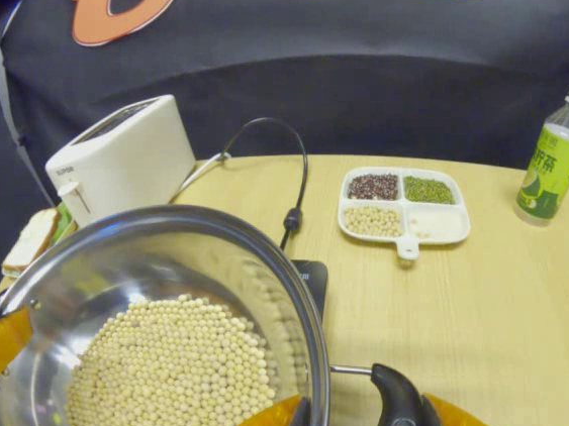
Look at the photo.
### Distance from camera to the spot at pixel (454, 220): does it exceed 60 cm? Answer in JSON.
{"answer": false}

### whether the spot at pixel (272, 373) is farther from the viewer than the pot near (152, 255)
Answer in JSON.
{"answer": false}

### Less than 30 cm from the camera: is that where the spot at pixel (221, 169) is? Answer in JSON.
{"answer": false}

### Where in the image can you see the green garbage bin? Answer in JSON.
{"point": null}

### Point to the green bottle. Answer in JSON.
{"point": [554, 160]}

